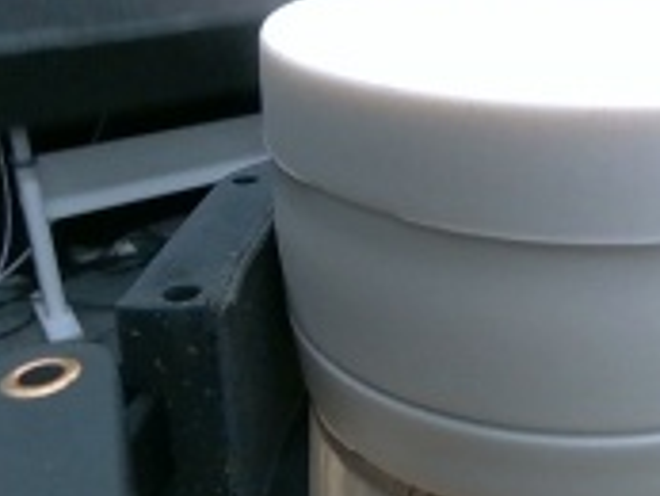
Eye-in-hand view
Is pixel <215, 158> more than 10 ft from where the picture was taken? no
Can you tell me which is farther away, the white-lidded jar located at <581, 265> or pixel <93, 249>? pixel <93, 249>
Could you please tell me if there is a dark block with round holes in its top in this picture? Yes, there is.
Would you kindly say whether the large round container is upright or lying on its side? The round container is standing upright.
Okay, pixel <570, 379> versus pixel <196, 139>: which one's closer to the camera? pixel <570, 379>
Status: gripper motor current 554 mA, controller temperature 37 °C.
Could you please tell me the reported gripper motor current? The reported gripper motor current is 554 mA.
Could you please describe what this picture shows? A large white or grey round container stands in the foreground, with dark blocks that have round holes, a pale metal-looking frame and some cables behind and beside it.
